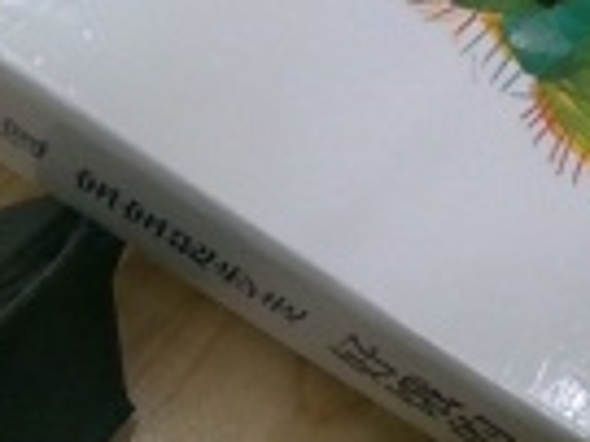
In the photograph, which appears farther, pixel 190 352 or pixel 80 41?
pixel 190 352

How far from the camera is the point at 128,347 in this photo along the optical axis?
0.352 ft

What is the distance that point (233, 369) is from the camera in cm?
10.8

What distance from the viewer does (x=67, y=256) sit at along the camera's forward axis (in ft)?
0.26

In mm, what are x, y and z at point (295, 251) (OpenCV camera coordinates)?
(0, 2, 77)

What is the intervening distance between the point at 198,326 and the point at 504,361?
4.2cm

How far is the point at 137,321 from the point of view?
0.357 ft

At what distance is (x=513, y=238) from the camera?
0.268ft

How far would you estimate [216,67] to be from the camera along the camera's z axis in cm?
8.0

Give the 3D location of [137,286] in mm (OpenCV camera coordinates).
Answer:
(-17, 7, 111)

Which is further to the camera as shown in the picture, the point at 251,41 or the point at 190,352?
the point at 190,352

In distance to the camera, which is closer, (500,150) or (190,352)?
(500,150)

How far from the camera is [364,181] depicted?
0.08 meters

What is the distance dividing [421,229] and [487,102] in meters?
0.01

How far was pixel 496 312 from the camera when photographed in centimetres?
7.9

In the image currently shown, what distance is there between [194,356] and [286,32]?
0.136ft

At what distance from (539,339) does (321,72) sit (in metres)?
0.03

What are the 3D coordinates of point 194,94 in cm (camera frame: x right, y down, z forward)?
(-0.8, -1.0, 7.9)

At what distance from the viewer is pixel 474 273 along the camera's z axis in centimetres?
8.0

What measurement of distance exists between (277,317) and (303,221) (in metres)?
0.01
